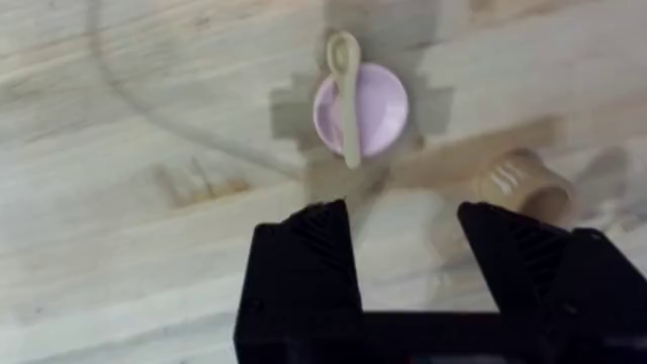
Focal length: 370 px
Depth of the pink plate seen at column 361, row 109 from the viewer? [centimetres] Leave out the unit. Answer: 31.4
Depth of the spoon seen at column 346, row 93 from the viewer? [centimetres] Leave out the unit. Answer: 29.4
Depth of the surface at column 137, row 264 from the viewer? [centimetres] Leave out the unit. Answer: 36.6
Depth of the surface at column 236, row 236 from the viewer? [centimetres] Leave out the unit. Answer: 36.3
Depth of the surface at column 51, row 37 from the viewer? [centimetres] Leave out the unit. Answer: 26.6
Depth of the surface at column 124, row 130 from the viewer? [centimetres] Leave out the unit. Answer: 30.4
